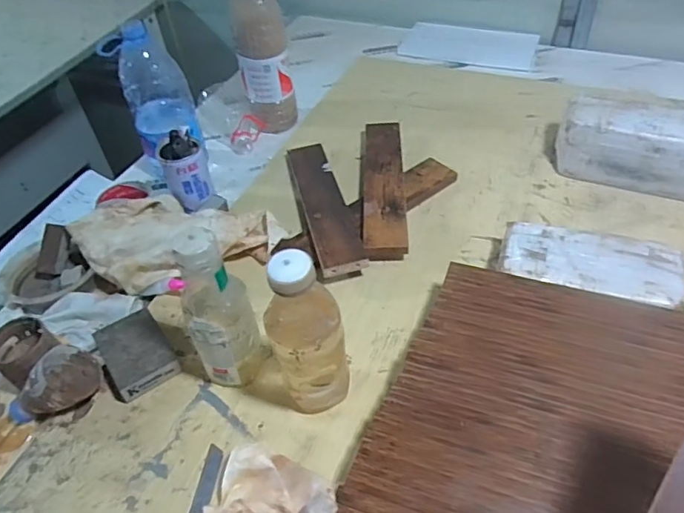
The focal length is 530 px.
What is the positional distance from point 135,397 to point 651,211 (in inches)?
28.97

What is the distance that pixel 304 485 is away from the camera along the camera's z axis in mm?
513

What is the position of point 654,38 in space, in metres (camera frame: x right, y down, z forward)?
(0.662, -0.461, 1.098)

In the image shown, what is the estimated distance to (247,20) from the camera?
33.24 inches

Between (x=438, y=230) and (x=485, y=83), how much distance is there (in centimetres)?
45.7

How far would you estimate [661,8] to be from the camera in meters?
1.065

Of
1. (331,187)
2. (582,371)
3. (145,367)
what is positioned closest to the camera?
(582,371)

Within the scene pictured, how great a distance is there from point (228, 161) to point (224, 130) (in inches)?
3.49

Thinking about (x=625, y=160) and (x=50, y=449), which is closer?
(x=50, y=449)

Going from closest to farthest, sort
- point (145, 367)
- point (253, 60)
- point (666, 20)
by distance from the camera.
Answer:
point (145, 367) < point (253, 60) < point (666, 20)

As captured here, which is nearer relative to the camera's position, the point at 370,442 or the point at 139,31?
the point at 370,442

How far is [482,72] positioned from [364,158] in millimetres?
423

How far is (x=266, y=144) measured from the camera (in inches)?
38.52

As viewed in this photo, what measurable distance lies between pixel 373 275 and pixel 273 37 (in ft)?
1.475

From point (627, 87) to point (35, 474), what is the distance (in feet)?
3.745

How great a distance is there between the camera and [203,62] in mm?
1564

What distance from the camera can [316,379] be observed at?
51.8 cm

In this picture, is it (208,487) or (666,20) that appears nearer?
(208,487)

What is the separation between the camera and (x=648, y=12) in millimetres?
1074

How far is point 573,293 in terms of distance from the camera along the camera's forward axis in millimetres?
595

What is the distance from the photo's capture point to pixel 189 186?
0.779m

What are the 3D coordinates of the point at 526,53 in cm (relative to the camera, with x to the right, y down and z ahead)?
(40.1, -44.0, 113.5)

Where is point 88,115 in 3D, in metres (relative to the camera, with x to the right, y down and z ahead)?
(-0.826, -0.461, 1.764)
